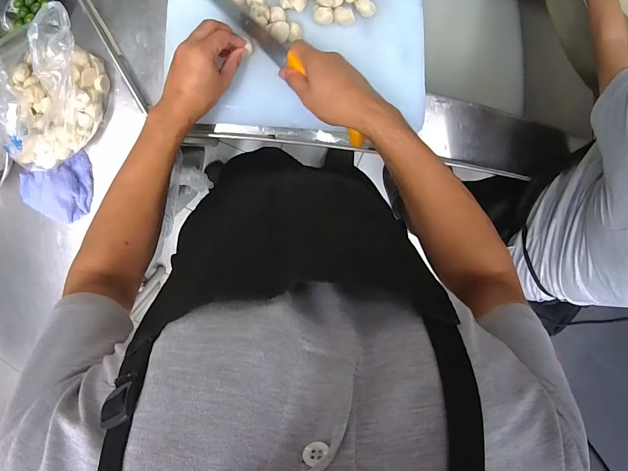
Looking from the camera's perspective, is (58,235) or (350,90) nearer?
(350,90)

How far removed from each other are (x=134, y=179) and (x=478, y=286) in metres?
0.394

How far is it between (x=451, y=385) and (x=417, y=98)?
0.436m

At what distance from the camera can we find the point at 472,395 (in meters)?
0.182

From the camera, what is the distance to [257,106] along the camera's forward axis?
482mm

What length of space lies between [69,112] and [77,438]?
0.455m

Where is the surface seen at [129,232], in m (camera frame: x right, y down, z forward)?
(-0.201, -0.002, 0.359)

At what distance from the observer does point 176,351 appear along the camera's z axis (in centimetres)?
17.1

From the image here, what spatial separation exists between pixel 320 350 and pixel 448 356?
0.265 feet

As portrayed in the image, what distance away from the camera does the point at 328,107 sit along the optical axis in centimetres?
36.4

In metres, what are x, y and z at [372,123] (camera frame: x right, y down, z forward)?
(0.064, -0.112, 0.358)

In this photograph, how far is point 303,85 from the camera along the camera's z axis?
389mm

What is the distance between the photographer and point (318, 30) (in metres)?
0.462

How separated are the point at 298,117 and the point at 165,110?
0.192 m

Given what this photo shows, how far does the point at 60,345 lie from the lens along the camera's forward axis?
0.728ft

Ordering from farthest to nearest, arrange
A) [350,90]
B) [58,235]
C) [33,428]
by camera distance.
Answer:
[58,235] > [350,90] > [33,428]

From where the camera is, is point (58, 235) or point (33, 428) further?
point (58, 235)

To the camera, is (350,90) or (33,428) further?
(350,90)

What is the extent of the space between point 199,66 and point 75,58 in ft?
0.724

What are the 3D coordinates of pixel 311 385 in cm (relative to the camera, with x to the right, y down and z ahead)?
(0.2, 7.4, 16.8)

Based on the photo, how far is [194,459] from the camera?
0.411ft

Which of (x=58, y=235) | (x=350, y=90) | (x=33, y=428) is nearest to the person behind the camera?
(x=33, y=428)

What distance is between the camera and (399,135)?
14.05 inches
